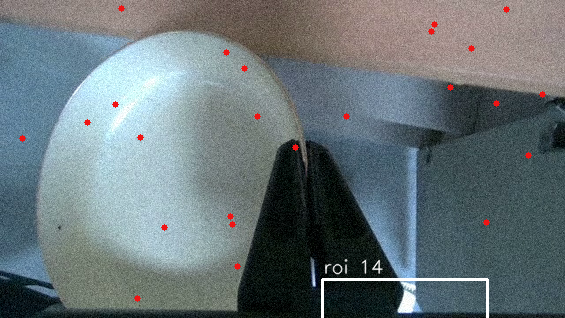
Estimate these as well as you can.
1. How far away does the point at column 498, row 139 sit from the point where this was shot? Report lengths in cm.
Roughly 35.9 centimeters from the viewpoint.
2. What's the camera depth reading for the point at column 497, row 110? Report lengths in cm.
Estimated at 39.7 centimeters.
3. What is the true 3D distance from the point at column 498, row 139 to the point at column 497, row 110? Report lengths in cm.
roughly 6.3 centimeters
